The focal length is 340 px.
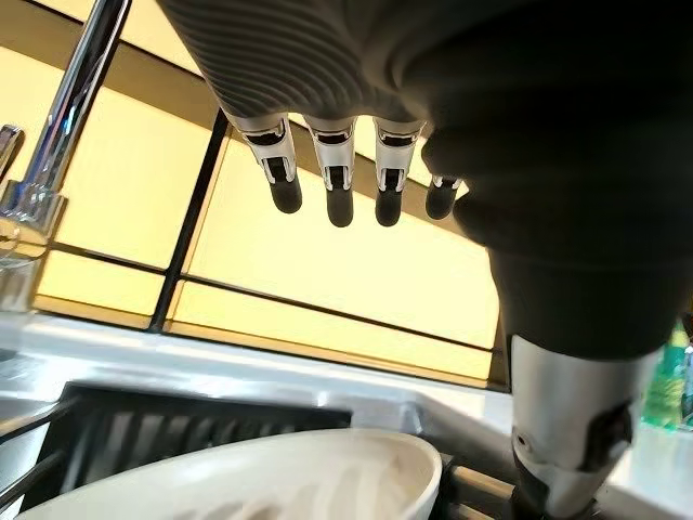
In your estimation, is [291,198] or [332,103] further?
[291,198]

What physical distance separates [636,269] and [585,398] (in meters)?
0.033

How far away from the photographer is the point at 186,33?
6.7cm

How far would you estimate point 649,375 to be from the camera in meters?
0.072

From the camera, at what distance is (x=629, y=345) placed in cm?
6.6

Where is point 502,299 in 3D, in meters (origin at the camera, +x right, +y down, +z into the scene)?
(0.033, 0.004, 0.076)

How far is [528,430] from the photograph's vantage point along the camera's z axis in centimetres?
8.8

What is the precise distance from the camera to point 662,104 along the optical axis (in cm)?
4.7

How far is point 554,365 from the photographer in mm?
75

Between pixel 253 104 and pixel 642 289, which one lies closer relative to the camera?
pixel 642 289

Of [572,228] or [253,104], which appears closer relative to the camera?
[572,228]

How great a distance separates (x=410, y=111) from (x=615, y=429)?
3.26 inches

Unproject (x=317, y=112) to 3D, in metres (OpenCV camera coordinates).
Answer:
(-0.009, -0.043, 0.088)

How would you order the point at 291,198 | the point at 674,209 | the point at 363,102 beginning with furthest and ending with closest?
1. the point at 291,198
2. the point at 363,102
3. the point at 674,209

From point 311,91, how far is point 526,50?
0.154 feet

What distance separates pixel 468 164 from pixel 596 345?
0.144 feet

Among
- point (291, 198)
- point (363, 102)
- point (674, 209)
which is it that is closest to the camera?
point (674, 209)

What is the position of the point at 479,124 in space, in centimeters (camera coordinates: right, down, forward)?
(2.1, -2.6, 5.7)

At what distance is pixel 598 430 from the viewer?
0.078 metres

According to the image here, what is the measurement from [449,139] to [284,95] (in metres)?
0.043

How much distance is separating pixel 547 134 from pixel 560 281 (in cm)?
2.7

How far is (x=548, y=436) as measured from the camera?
8.5 centimetres

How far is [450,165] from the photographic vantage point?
64 mm
